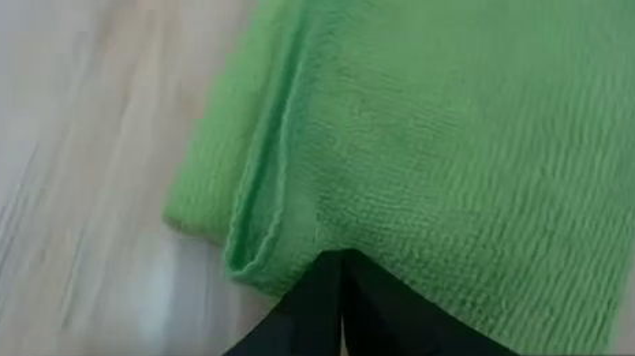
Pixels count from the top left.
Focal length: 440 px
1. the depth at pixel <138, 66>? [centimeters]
12.3 centimeters
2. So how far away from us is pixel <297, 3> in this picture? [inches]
5.0 inches
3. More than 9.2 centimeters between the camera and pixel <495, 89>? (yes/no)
yes
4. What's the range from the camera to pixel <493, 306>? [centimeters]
10.7 centimeters
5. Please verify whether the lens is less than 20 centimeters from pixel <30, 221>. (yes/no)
yes
